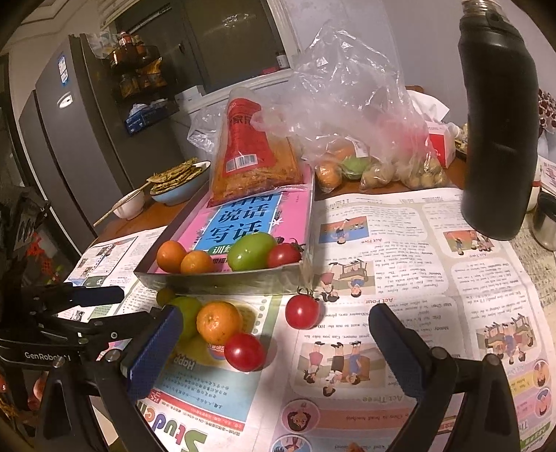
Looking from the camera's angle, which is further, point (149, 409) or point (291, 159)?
point (291, 159)

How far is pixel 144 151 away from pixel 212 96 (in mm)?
549

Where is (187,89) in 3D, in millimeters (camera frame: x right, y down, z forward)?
(-588, -905, 1196)

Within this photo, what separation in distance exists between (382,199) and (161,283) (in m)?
0.32

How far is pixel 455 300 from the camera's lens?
144mm

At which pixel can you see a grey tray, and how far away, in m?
[220, 279], 0.208 m

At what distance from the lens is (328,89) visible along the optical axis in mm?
289

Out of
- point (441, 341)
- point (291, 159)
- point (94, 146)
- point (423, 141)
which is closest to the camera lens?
point (441, 341)

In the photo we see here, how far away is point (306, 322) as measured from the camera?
16.5 centimetres

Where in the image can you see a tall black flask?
[499,132]

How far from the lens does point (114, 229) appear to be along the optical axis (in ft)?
1.79

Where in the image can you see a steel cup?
(549,220)

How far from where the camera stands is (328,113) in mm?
304

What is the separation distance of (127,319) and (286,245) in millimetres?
148

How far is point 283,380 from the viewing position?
0.462 feet

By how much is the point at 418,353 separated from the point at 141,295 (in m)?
0.33

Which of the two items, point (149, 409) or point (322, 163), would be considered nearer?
point (149, 409)

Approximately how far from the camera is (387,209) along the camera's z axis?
0.919 feet

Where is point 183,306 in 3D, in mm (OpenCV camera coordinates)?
(-87, 73, 185)

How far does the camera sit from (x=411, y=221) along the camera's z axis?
0.25m
